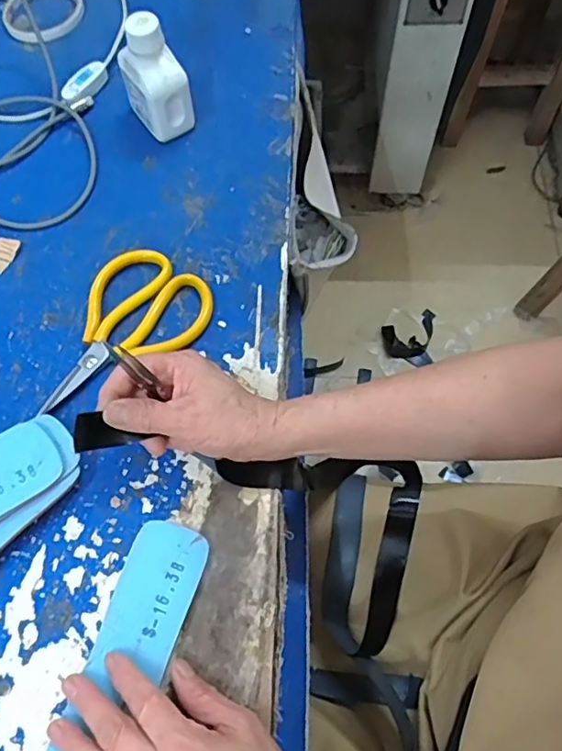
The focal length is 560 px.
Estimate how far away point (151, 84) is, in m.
0.492
